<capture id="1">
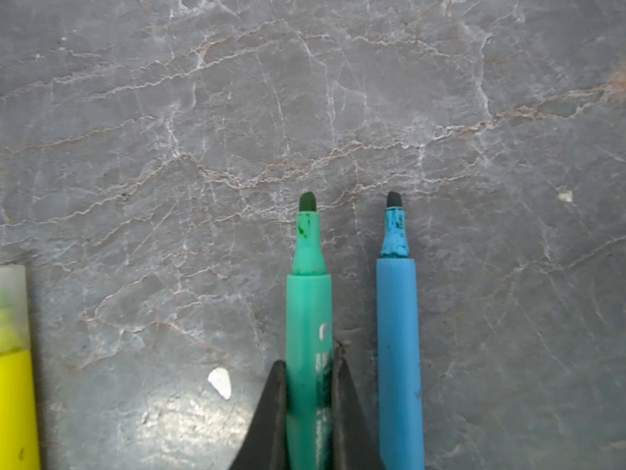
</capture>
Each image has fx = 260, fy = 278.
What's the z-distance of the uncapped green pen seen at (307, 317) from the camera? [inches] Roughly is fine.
3

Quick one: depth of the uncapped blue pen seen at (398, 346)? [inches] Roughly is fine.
4

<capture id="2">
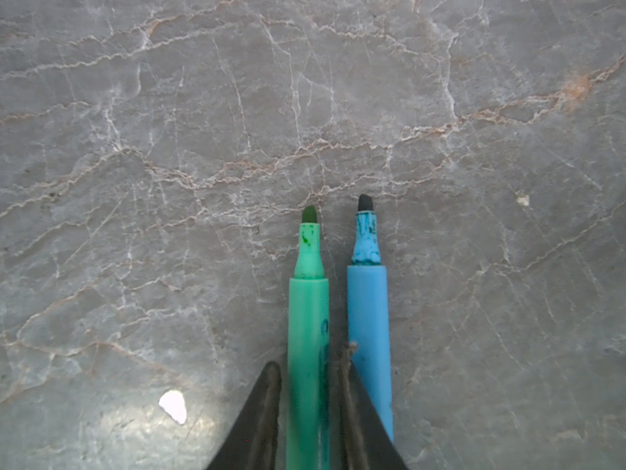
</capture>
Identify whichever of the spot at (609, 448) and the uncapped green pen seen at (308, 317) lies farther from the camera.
spot at (609, 448)

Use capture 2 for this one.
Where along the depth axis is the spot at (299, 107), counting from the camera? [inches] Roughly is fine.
4

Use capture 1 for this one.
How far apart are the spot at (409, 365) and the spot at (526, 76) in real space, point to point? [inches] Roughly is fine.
5

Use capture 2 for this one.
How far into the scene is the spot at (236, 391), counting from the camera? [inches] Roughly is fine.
4

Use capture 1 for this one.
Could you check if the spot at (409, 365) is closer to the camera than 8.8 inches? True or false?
True.

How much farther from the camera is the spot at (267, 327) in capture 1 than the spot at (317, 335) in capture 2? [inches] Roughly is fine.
1

